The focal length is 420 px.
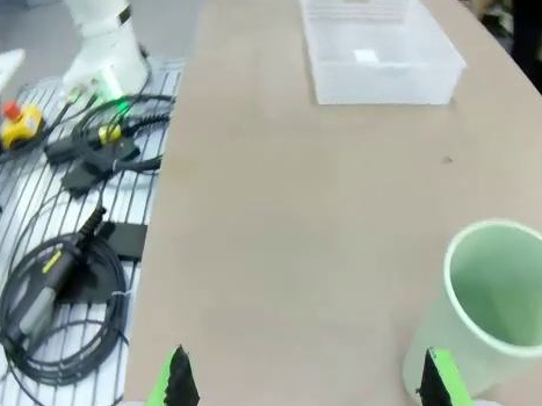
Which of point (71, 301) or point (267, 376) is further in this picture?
point (71, 301)

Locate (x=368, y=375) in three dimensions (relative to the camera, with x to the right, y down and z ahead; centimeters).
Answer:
(8.2, 14.6, 33.1)

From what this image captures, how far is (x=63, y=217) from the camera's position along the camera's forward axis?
651mm

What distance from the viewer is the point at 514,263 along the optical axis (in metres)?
0.245

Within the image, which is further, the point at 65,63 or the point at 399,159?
the point at 65,63

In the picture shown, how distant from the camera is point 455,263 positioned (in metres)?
0.248

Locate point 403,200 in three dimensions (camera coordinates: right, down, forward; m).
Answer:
(0.146, -0.004, 0.454)

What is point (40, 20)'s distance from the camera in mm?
3027

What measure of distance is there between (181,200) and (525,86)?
57.7 centimetres

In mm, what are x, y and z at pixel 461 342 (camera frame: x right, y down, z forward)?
(103, 75, 204)

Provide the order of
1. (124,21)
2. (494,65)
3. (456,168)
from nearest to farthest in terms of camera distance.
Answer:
(456,168) → (494,65) → (124,21)

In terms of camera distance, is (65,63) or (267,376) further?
(65,63)

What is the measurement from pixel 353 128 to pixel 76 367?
18.76 inches

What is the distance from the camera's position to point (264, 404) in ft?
1.050

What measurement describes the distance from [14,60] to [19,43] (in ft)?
7.917

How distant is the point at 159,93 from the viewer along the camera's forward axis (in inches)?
33.17

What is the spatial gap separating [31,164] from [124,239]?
0.328 meters

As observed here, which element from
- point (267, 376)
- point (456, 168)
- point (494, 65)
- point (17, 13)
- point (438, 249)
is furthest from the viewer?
point (17, 13)

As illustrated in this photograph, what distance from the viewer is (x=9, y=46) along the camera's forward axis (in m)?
2.756

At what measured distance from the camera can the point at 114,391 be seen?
1.545 feet

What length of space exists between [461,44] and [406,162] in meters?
0.369

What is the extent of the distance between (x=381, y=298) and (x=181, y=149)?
305 millimetres

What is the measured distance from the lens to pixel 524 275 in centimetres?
24.2
